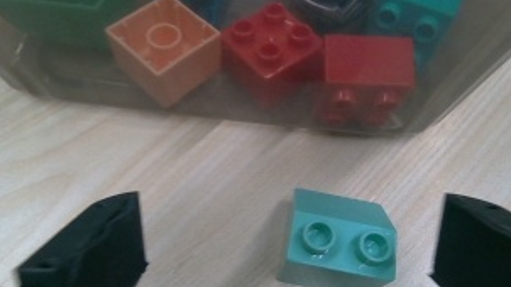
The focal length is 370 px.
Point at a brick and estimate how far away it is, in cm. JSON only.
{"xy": [339, 242], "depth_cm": 10.9}
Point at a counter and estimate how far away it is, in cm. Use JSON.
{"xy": [26, 169], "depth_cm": 14.7}
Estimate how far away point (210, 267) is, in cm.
13.4
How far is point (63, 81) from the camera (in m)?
0.15
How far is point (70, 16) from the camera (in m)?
0.11
